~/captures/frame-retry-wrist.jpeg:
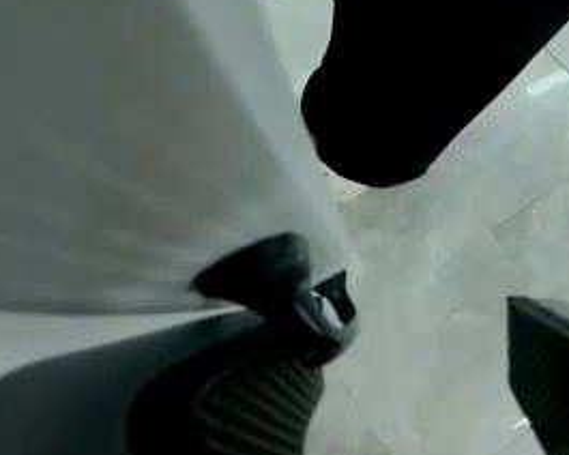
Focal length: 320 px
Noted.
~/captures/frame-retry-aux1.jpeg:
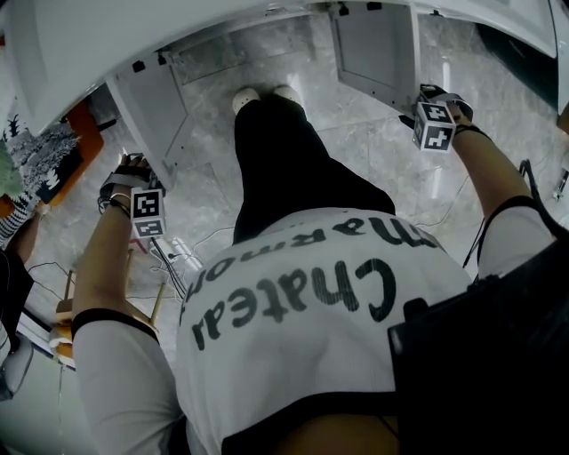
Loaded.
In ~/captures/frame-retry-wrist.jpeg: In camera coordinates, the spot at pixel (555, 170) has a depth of fifty-four centimetres.
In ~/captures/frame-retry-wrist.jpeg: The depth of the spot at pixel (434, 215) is sixty-one centimetres.
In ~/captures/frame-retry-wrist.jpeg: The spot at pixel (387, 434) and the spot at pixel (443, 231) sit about forty-one centimetres from each other.
